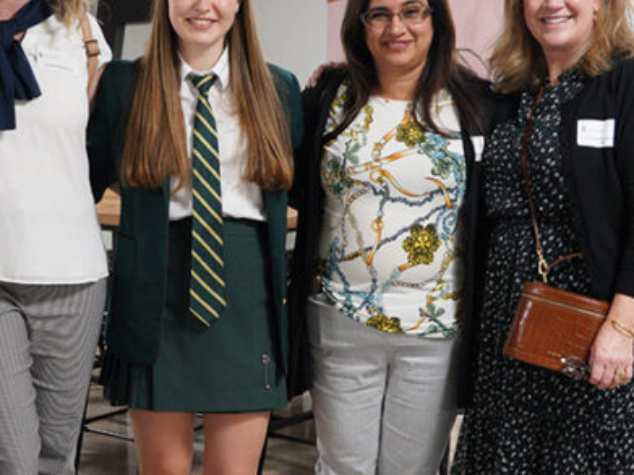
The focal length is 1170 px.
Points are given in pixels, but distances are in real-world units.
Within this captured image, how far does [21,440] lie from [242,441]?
44cm

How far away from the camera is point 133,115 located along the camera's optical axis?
215 centimetres

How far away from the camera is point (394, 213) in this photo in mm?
2193

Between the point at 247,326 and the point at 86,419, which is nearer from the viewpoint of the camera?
the point at 247,326

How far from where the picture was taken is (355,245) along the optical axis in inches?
87.4

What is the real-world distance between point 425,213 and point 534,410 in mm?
401

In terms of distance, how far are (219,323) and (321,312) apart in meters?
0.21

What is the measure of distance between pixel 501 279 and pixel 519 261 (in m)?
0.05

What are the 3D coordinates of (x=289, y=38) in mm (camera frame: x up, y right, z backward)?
(1107, -159, -6580)

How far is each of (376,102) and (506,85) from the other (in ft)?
0.78

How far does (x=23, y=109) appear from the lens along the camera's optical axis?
6.52ft

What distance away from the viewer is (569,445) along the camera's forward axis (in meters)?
2.12

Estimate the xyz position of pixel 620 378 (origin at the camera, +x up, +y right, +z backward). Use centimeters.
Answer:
(-24, 50, -206)

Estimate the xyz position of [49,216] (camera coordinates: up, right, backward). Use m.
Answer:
(0.04, -0.46, -1.99)

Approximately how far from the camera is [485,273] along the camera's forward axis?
2230mm

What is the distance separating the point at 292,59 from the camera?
261 inches

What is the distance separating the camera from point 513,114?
7.34 ft

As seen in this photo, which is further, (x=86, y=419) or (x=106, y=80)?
(x=86, y=419)

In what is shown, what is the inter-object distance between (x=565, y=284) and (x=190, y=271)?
66 cm

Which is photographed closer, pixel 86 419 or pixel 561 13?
pixel 561 13

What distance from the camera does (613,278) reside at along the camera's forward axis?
209 cm
